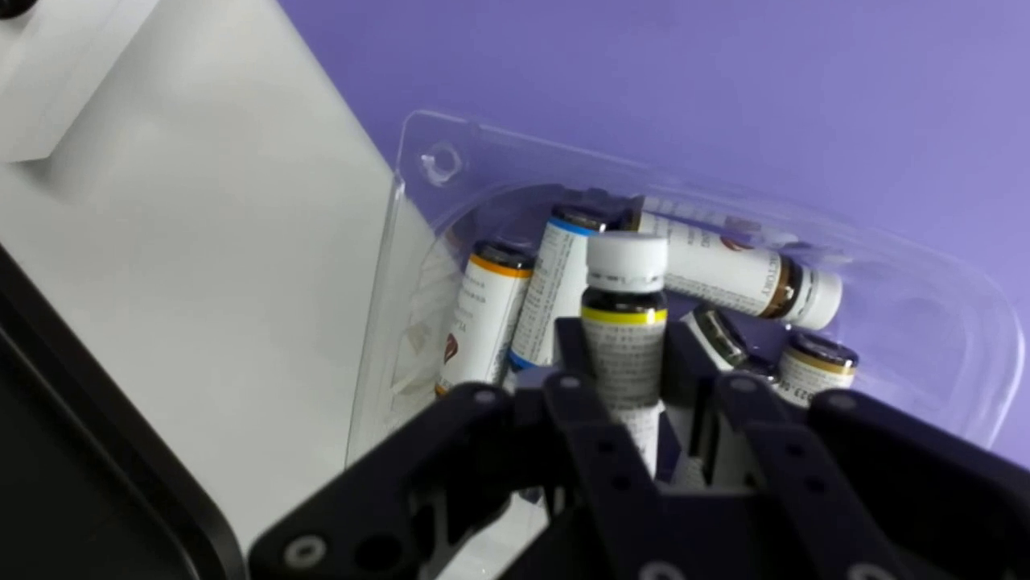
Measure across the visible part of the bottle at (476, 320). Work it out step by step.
Actual span ≈ 2.3 cm
Edge pixels: (454, 314), (513, 331)
Span in pixels = √((513 − 454)² + (331 − 314)²) = 61 px
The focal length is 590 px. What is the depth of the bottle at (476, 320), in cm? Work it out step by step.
Distance from the camera = focal length × actual span ÷ span in pixels = 590 × 2.3 ÷ 61 = 22.2 cm
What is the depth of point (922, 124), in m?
0.20
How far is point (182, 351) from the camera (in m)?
0.26
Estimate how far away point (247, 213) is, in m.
0.24
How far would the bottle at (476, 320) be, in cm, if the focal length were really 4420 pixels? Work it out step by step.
Distance from the camera = focal length × actual span ÷ span in pixels = 4420 × 2.3 ÷ 61 = 166.7 cm
